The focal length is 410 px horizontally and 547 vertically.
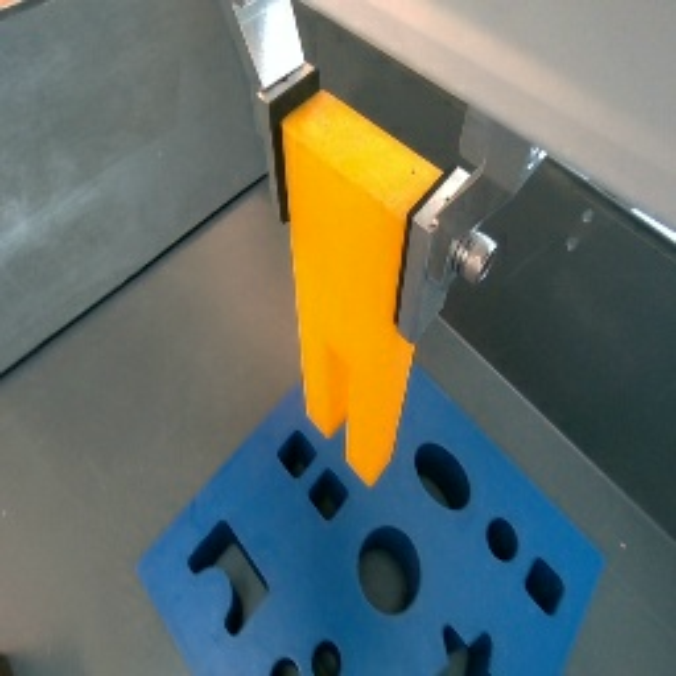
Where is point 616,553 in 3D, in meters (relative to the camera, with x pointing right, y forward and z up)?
(0.234, 0.334, -0.133)

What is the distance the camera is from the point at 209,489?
0.292 m

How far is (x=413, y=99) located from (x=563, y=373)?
0.236 m

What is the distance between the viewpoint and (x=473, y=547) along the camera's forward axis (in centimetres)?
28.3

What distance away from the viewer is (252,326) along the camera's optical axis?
16.38 inches

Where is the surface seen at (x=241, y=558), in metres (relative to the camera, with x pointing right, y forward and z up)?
(-0.068, 0.316, -0.127)

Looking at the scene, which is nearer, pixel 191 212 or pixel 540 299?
pixel 540 299

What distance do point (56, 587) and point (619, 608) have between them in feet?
1.405

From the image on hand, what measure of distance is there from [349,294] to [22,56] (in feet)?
1.362

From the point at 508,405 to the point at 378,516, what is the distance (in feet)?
0.568

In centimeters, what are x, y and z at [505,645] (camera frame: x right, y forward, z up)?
(11.1, 25.8, -14.6)

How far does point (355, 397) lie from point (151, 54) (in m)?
0.406

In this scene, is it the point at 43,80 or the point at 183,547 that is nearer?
the point at 183,547

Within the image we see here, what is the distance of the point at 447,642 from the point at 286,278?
0.960 feet

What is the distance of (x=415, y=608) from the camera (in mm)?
265

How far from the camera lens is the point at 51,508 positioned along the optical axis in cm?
32.8

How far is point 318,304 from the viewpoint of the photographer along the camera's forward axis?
171 mm

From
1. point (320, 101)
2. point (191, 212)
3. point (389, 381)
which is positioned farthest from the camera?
point (191, 212)

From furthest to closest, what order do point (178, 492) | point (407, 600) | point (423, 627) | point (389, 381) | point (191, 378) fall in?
1. point (191, 378)
2. point (178, 492)
3. point (407, 600)
4. point (423, 627)
5. point (389, 381)

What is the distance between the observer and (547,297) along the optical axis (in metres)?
0.352

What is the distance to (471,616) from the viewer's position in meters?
0.264

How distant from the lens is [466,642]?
0.257 meters

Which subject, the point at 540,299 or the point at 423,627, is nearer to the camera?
the point at 423,627
